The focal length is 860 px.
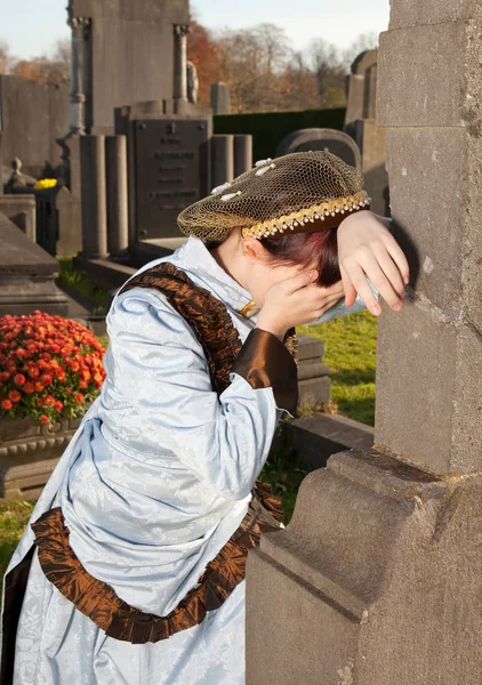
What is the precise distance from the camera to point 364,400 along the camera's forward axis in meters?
6.32

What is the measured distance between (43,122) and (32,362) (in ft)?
60.8

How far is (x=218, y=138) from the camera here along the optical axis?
11219 mm

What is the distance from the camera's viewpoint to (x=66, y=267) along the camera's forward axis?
11.5 metres

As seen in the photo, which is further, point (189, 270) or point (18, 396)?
point (18, 396)

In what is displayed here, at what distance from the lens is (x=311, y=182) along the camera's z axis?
5.85ft

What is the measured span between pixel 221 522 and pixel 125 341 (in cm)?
54

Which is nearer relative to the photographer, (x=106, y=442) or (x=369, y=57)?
(x=106, y=442)

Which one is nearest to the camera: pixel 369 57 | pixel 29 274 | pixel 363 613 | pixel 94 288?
pixel 363 613

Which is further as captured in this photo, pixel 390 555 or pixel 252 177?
pixel 252 177

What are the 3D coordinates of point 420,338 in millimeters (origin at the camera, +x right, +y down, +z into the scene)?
(318, -7, 1513)

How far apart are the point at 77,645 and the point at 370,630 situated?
2.95ft

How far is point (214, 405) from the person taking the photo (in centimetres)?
170

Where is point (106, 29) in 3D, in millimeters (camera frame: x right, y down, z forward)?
(-2445, -5712, 15594)

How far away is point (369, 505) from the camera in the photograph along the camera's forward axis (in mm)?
1515

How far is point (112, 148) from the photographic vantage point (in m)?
11.0

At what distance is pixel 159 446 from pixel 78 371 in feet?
9.38

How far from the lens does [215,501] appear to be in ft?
6.42

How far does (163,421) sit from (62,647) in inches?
28.5

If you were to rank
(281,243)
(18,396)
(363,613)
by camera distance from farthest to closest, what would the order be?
(18,396) > (281,243) > (363,613)

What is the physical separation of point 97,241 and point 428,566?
10011mm

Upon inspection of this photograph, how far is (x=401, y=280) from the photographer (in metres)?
1.46

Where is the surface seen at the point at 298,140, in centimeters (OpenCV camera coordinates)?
(85, -298, 1266)
